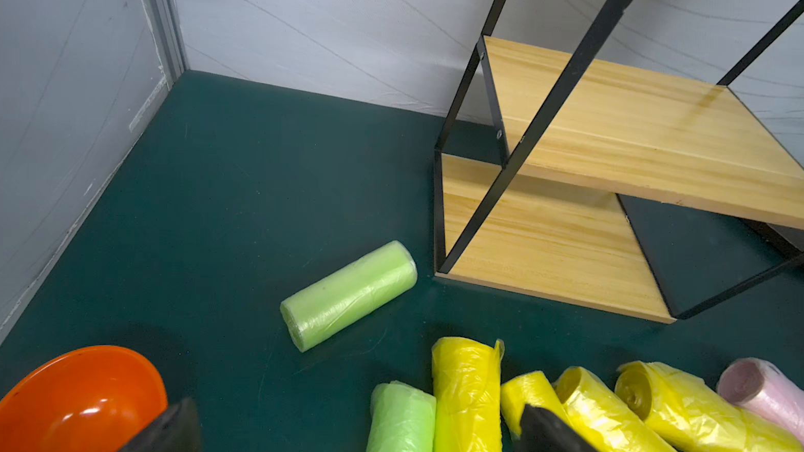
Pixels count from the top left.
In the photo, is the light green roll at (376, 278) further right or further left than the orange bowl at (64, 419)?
Right
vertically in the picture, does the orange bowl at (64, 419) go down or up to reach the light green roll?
Up
